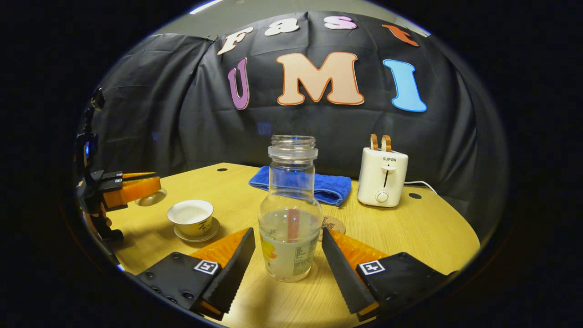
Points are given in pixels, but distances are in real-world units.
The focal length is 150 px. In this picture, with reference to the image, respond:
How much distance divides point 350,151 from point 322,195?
0.256 m

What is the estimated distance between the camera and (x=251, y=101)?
624mm

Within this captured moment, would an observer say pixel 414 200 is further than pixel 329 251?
Yes

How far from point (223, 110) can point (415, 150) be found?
0.958m

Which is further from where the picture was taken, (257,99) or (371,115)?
(257,99)

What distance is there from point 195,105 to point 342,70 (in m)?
0.989

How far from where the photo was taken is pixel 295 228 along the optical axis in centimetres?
10.1

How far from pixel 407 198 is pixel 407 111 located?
37.0 centimetres

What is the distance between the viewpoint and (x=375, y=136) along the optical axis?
0.370m

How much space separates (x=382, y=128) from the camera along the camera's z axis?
1.489ft

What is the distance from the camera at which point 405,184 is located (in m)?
0.481

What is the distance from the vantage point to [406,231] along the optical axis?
0.208 meters

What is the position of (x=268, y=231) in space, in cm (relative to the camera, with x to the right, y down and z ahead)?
(-1.9, 5.7, 10.5)

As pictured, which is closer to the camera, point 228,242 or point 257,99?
point 228,242

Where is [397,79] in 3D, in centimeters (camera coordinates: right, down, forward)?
(42.0, -40.2, 35.3)

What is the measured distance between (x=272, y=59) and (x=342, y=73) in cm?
35.8

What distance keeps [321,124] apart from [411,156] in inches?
15.82

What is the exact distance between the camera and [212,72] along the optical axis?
669 millimetres

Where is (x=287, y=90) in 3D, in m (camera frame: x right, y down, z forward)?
(-0.020, -0.374, 0.543)

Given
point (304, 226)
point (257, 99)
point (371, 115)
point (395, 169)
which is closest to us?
point (304, 226)

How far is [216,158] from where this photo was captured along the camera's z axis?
83.0 centimetres

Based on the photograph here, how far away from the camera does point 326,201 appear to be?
0.369m

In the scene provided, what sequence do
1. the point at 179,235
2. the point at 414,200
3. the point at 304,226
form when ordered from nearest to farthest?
the point at 304,226, the point at 179,235, the point at 414,200
